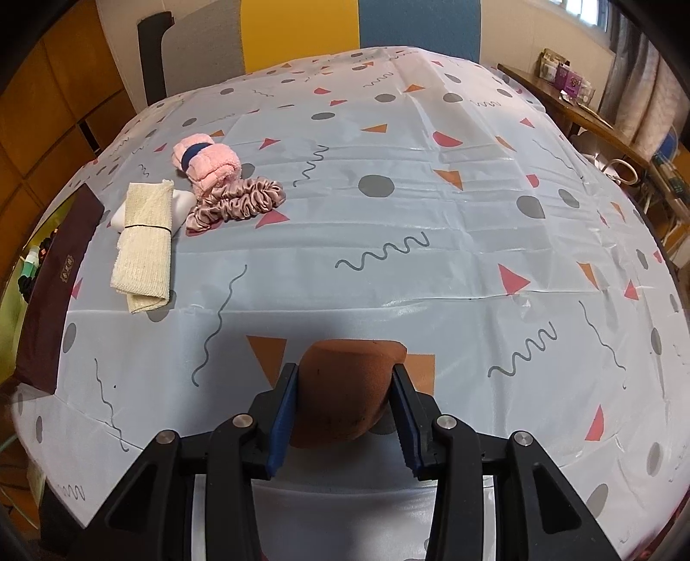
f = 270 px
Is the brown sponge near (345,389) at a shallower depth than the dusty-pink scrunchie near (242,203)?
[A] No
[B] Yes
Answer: [B] Yes
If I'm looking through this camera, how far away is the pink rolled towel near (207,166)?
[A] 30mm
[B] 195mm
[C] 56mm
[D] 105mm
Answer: [B] 195mm
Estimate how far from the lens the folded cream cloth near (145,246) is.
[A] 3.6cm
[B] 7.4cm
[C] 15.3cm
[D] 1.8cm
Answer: [C] 15.3cm
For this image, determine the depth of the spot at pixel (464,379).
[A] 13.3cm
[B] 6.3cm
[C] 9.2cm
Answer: [A] 13.3cm
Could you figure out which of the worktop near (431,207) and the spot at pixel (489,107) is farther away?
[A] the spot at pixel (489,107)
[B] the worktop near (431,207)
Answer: [A] the spot at pixel (489,107)
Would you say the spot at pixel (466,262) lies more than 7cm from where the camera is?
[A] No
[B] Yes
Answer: [B] Yes
